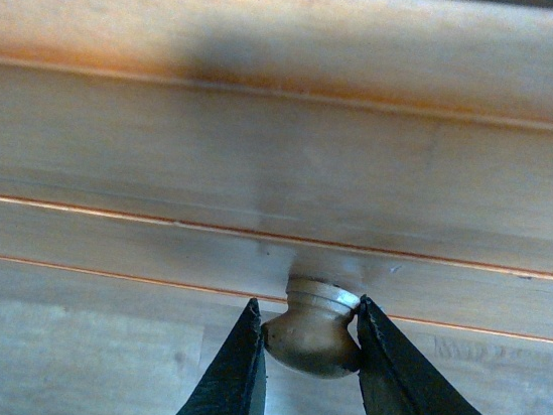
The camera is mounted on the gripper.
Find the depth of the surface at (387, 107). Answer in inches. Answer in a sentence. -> The depth of the surface at (387, 107) is 1.4 in.
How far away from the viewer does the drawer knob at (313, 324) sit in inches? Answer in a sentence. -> In camera coordinates, the drawer knob at (313, 324) has a depth of 3.3 in.
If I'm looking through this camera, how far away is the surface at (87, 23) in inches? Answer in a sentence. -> In this image, the depth of the surface at (87, 23) is roughly 1.3 in.
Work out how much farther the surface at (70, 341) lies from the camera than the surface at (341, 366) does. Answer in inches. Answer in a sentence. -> The camera's distance to the surface at (70, 341) is greater than its distance to the surface at (341, 366) by 12.6 in.
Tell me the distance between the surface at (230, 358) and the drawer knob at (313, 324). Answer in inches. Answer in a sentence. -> As the crow flies, the surface at (230, 358) to the drawer knob at (313, 324) is 0.8 in.
